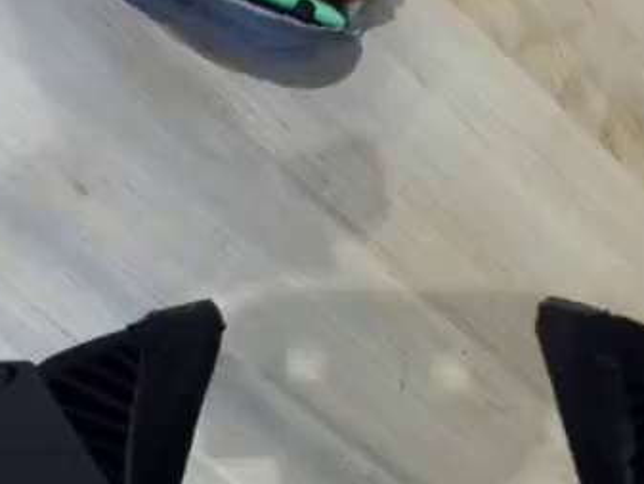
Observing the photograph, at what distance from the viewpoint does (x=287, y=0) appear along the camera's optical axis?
35.5 cm

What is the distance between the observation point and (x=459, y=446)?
38.7cm

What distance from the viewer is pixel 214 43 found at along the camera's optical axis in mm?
385

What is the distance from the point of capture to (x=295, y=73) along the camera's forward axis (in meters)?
0.387

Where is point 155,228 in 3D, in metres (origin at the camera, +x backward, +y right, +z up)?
(-0.380, -0.088, 0.007)

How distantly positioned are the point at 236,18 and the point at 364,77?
7.5cm

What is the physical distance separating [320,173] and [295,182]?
1.5cm

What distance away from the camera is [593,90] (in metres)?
0.399

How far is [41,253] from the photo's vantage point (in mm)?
376

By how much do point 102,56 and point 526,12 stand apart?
235 mm

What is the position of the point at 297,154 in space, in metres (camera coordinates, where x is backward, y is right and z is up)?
(-0.386, -0.013, 0.048)

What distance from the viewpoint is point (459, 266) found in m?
0.390

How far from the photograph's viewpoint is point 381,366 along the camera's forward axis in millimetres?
386

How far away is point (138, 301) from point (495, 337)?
0.197 meters

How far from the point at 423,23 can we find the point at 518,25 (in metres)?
0.056

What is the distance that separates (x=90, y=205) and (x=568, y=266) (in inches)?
10.46

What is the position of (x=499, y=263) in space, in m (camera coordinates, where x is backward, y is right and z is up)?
(-0.392, 0.101, -0.012)

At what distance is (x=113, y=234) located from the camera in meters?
0.378
